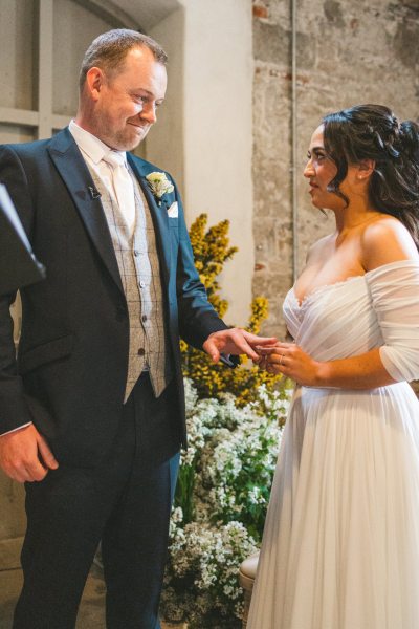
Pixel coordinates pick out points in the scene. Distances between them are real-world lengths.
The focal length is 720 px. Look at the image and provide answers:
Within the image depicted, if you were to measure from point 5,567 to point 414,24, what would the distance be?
439cm

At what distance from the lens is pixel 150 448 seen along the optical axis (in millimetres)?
2102

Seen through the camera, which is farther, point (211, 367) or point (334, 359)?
point (211, 367)

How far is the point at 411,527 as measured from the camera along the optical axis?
1.99m

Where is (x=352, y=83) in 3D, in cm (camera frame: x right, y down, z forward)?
(95, -154, 478)

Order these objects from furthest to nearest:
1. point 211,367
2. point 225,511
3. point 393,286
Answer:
1. point 211,367
2. point 225,511
3. point 393,286

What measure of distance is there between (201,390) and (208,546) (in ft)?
3.48

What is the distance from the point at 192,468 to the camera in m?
3.43

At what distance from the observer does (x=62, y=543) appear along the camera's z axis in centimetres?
199

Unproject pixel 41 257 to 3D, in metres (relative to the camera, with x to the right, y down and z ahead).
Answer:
(-0.47, -0.16, 2.00)

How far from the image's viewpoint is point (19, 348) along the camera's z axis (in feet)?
6.80

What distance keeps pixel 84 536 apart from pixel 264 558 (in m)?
0.60

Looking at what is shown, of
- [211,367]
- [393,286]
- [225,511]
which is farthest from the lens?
[211,367]

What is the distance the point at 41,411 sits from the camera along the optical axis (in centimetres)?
197

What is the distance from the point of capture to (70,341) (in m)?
1.96

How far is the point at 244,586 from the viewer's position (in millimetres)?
2740

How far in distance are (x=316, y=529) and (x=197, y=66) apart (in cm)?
298

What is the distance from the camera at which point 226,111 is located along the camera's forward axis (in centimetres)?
427

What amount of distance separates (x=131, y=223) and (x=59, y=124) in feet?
7.55

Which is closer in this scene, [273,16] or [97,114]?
[97,114]

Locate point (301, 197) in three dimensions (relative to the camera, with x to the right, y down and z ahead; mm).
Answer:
(589, -750, 4598)

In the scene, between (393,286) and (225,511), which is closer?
(393,286)

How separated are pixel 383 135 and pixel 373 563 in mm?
1254
